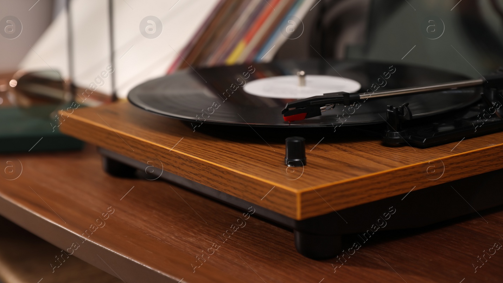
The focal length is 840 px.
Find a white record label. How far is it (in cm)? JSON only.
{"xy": [297, 90], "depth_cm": 71.3}
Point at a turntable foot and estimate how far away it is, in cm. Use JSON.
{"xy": [317, 245], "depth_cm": 58.8}
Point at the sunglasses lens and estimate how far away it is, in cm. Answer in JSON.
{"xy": [40, 91], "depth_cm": 92.6}
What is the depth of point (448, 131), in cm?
61.8
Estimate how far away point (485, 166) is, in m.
0.620
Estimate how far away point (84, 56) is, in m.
1.158
